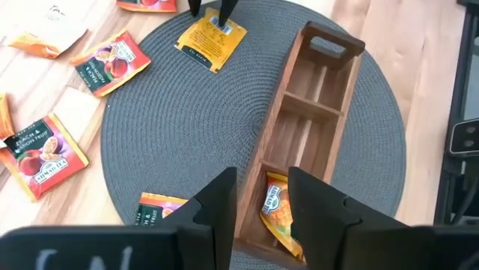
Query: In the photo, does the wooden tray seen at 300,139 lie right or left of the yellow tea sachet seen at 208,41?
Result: right
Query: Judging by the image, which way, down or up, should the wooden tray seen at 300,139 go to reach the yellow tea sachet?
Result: up
